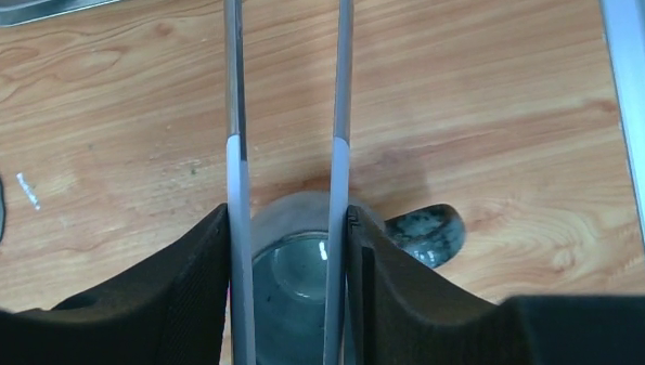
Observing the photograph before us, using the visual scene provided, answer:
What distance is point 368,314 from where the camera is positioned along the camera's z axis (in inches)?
3.32

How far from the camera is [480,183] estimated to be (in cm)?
29.9

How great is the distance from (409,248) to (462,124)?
0.104m

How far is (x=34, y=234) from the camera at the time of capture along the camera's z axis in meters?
0.297

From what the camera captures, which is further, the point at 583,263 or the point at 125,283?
the point at 583,263

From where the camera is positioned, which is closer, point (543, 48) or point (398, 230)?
point (398, 230)

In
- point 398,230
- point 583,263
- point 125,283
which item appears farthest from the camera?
point 583,263

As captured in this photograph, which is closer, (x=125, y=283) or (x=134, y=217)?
(x=125, y=283)

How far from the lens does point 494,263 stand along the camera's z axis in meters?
0.308

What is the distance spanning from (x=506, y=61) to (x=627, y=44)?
0.278 feet

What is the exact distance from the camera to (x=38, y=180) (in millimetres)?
292

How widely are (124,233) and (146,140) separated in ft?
0.206

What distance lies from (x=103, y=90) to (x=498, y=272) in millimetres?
277

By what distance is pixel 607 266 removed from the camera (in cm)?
31.0

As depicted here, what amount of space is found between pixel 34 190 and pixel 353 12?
231 millimetres

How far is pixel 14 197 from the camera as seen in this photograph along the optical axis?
29.3 centimetres

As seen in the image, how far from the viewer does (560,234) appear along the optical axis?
0.306 m

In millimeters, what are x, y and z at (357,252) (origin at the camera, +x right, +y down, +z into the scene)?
(8, 16, 106)

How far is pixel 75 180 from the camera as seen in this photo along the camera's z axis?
29.2 cm

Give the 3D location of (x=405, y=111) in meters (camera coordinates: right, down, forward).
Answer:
(0.052, -0.045, 0.290)

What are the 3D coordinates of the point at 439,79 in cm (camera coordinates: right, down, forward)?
(7.2, -6.4, 28.7)

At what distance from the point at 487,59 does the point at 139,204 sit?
23.7 cm

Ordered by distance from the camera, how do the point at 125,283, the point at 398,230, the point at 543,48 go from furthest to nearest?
the point at 543,48 → the point at 398,230 → the point at 125,283
